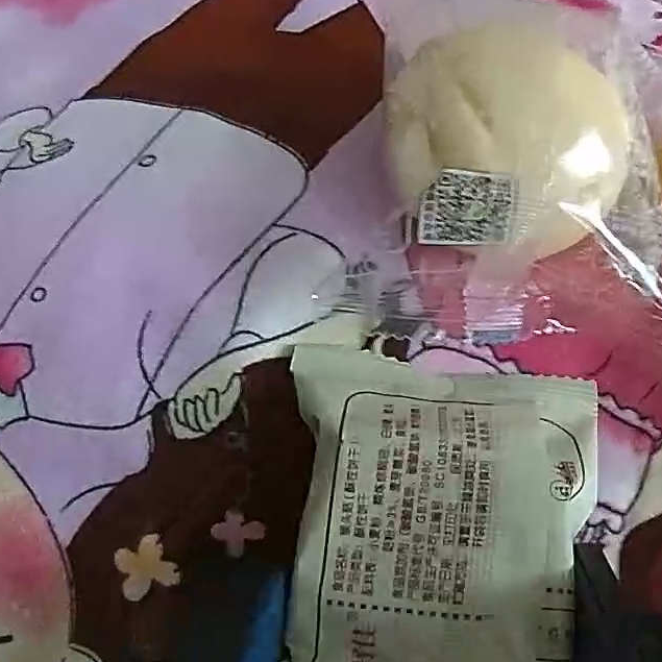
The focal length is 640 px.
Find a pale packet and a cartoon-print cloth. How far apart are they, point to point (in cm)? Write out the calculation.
Pale packet: at (445, 577), depth: about 10.7 cm
Cartoon-print cloth: at (13, 264), depth: about 12.9 cm
Offset in the image plane: about 12.1 cm
Depth offset = 12.9 - 10.7 = 2.2 cm
Total distance = sqrt(offset in the image plane^2 + depth offset^2) = sqrt(12.1^2 + 2.2^2) = 12.3 cm
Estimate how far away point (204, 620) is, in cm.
9.2
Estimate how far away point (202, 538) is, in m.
0.120
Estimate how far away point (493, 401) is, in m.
0.124
